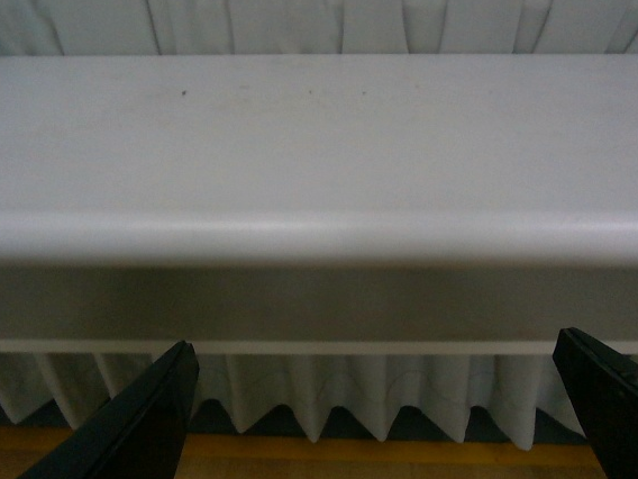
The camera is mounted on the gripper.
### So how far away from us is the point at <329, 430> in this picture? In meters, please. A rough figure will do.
The point at <329, 430> sits about 0.87 meters away.

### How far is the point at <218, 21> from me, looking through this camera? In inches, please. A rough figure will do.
That's 21 inches.

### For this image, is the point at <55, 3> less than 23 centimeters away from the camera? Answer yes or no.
No

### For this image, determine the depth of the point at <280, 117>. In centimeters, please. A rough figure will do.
The point at <280, 117> sits about 40 centimeters away.

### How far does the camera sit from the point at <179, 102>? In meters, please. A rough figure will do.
Looks like 0.44 meters.

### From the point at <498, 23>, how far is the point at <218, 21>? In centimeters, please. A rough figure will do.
That's roughly 33 centimeters.

